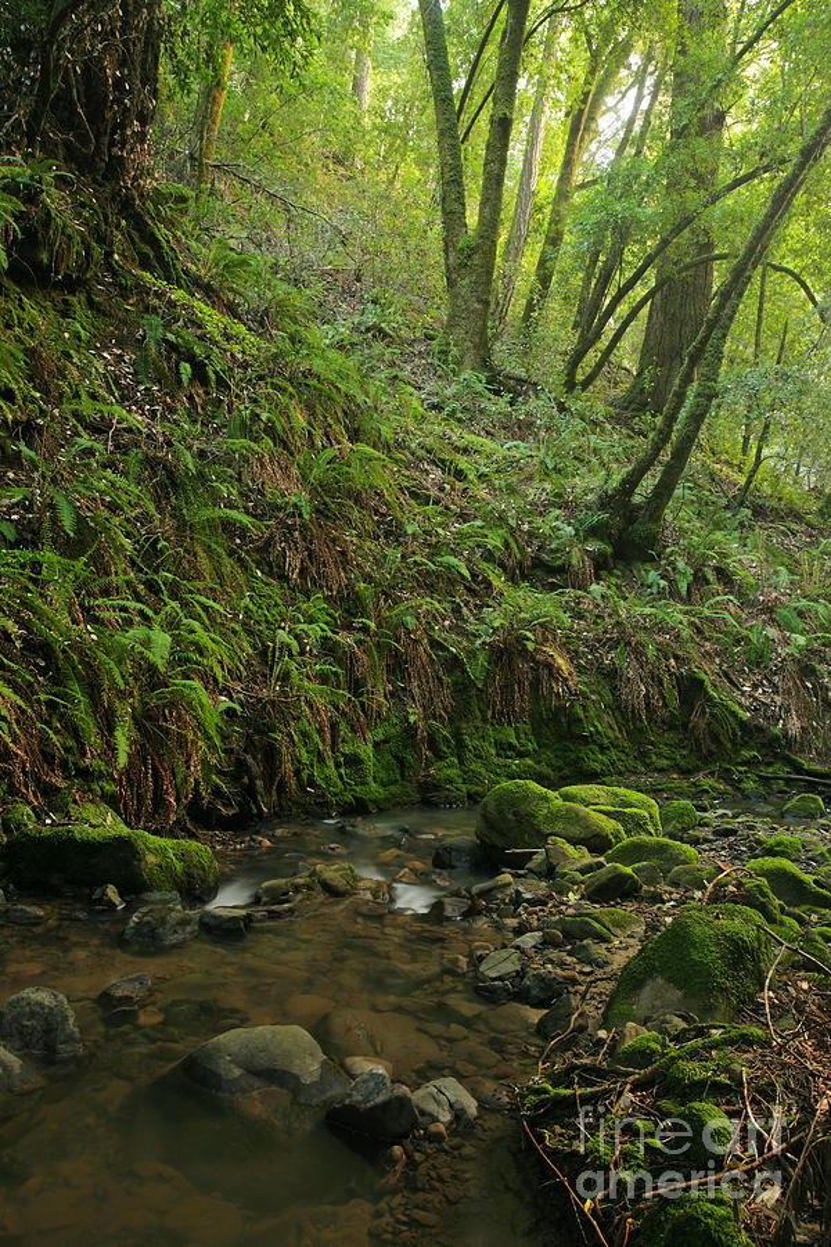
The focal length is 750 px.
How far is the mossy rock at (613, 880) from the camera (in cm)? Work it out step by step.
Opposite edges: (584, 893), (642, 883)
True span ≈ 35.3 cm
Apparent span = √((642 − 584)² + (893 − 883)²) = 59 px
Depth = focal length × true span ÷ apparent span = 750 × 35.3 ÷ 59 = 448.7 cm
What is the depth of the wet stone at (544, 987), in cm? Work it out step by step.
Opposite edges: (518, 987), (565, 987)
True span ≈ 21.9 cm
Apparent span = 565 − 518 = 47 px
Depth = focal length × true span ÷ apparent span = 750 × 21.9 ÷ 47 = 349.5 cm
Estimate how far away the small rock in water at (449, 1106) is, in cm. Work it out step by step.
Opposite edges: (412, 1103), (477, 1103)
True span ≈ 22.3 cm
Apparent span = 477 − 412 = 65 px
Depth = focal length × true span ÷ apparent span = 750 × 22.3 ÷ 65 = 257.3 cm
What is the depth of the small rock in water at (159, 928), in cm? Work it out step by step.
Opposite edges: (123, 929), (198, 929)
True span ≈ 35.0 cm
Apparent span = 198 − 123 = 75 px
Depth = focal length × true span ÷ apparent span = 750 × 35.0 ÷ 75 = 350.0 cm
